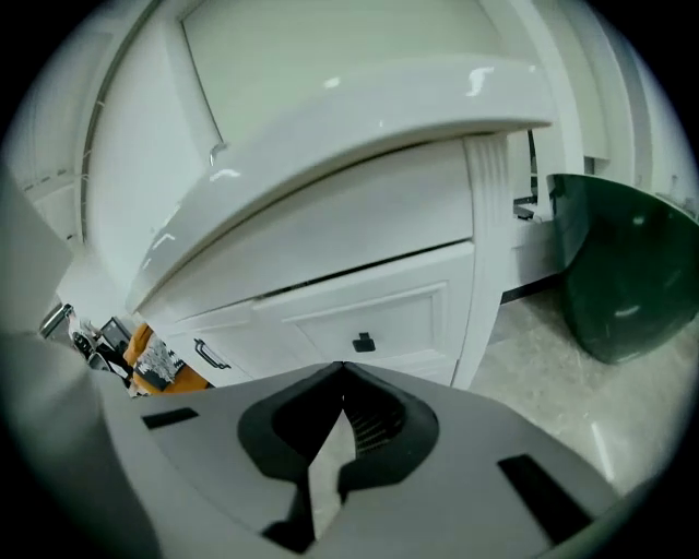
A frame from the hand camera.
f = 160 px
Operator: What depth would a depth sensor at the camera report for the drawer near (x=371, y=311)?
Robot: 8.0 inches
Operator: Depth reading at the spot at pixel (x=204, y=299)?
Robot: 9.2 inches
Operator: What's the camera depth reading for the spot at pixel (x=356, y=147)?
Robot: 3.2 inches
